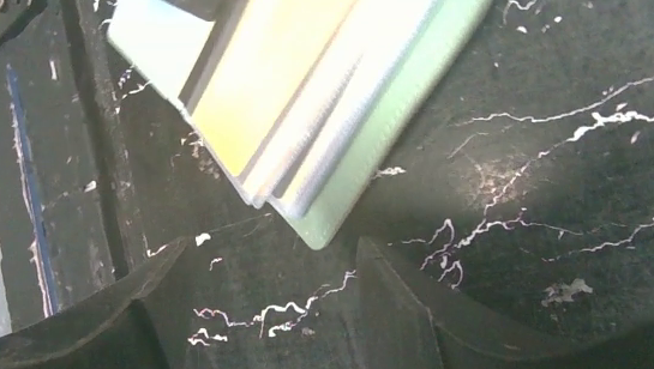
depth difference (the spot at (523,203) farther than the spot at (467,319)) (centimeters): 6.7
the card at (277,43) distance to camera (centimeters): 17.7
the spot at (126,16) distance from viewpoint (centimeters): 23.2
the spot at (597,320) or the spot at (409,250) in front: spot at (597,320)
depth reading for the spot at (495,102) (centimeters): 15.6
